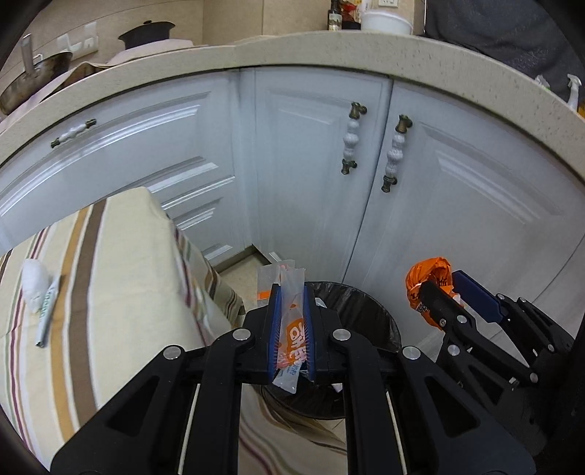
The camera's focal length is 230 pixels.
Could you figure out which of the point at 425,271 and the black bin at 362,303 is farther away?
the black bin at 362,303
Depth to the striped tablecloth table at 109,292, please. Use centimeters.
approximately 15.2 centimeters
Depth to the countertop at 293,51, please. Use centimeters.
approximately 29.6 centimeters
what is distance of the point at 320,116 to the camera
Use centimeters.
approximately 36.1 centimeters
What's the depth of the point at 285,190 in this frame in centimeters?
approximately 55.0 centimeters
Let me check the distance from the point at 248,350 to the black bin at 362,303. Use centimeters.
approximately 40.8 centimeters
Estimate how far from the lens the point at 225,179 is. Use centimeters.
approximately 63.6 centimeters
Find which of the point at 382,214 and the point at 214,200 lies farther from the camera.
the point at 214,200
